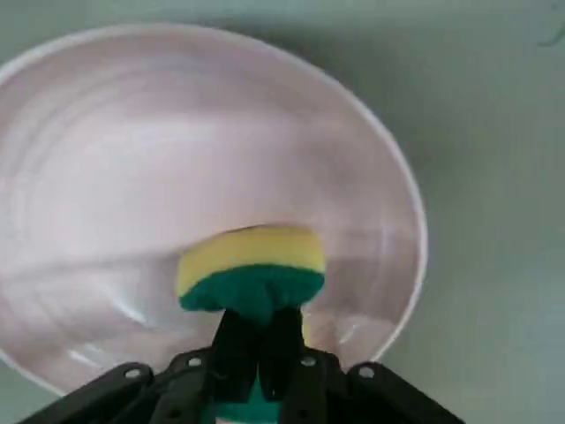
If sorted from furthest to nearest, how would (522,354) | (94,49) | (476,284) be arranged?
(522,354) → (476,284) → (94,49)

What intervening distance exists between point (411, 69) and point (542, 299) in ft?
0.513

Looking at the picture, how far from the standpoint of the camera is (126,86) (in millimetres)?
126

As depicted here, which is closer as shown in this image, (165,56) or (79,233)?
(165,56)

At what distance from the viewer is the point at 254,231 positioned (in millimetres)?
157

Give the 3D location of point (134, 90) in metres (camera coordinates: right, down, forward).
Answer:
(-0.057, -0.047, 0.128)

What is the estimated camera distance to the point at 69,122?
13.1 centimetres

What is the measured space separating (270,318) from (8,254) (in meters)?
0.121

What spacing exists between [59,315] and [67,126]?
0.095 meters

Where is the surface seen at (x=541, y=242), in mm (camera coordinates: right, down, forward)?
(133, 14, 176)

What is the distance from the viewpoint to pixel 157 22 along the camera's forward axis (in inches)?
4.80

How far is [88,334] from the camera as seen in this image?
175 mm

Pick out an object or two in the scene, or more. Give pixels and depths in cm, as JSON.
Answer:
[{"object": "sponge", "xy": [251, 270], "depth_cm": 14.7}, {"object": "pink plate", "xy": [131, 159], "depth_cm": 14.2}]

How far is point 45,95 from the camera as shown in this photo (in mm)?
121

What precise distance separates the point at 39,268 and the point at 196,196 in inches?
3.26

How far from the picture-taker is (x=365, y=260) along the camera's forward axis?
162 millimetres

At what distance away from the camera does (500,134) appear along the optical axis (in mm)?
148

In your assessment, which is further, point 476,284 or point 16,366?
point 476,284
